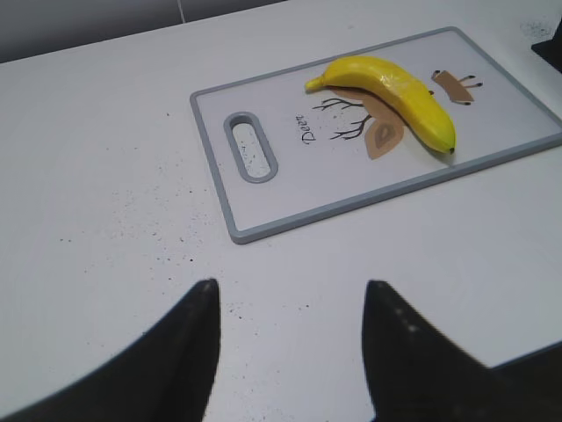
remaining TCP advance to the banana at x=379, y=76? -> Around 392 mm forward.
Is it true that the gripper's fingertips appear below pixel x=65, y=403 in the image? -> No.
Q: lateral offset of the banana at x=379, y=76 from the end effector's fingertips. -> 101 mm right.
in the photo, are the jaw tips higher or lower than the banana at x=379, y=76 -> The jaw tips are lower in the photo.
